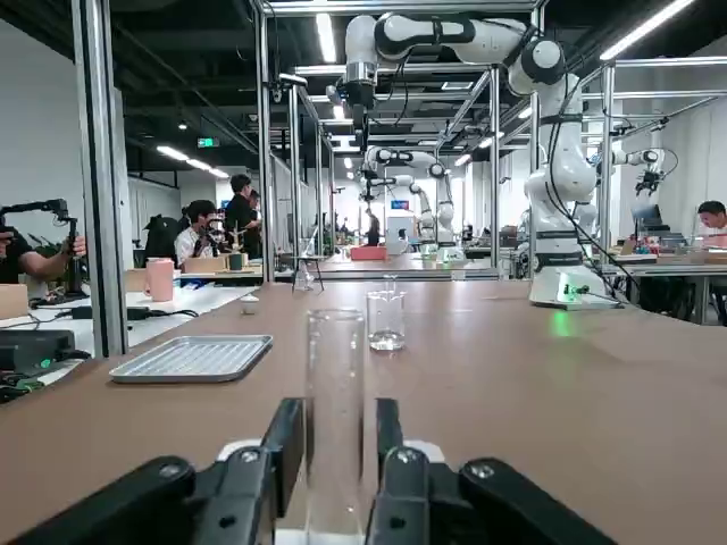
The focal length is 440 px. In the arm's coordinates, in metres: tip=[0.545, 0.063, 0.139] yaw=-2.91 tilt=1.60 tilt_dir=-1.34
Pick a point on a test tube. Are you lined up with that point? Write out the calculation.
Test tube: at (335, 421)
Going straight down, the gripper lands: below the image
Offset right in the image ≈ 0.000 m
Offset up in the image ≈ -0.023 m (measured in the arm's xy plane; from this camera angle, the point appears above the landing spot)
Image right, in the arm's axes = (cos(yaw), sin(yaw)) = (cos(-2.91), sin(-2.91)) = (-0.973, -0.230)
Image up, in the arm's axes = (-sin(yaw), cos(yaw)) = (0.230, -0.973)
Move = offset right × image right + offset up × image up = 0.000 × (-0.973, -0.230) + (-0.023) × (0.230, -0.973) = (-0.005, 0.022) m
Goal = tip + move = (0.545, 0.063) + (-0.005, 0.022) = (0.540, 0.085) m
Distance to move = √((-0.005)² + 0.022²) = 0.023 m
Lined up (within 0.02 m)? 0.023 ≥ 0.02, so no
